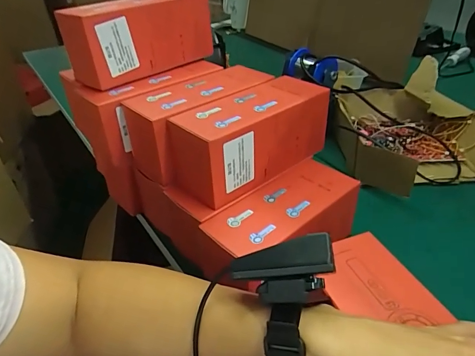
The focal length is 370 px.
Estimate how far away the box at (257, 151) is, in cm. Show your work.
Endpoints: (174, 170), (327, 112)
Actual size ~ 19.7 cm
Apparent size = sqrt((327 - 174)**2 + (170 - 112)**2) = 164 px
Depth = focal length * actual size / apparent size = 370 * 19.7 / 164 = 44.4 cm
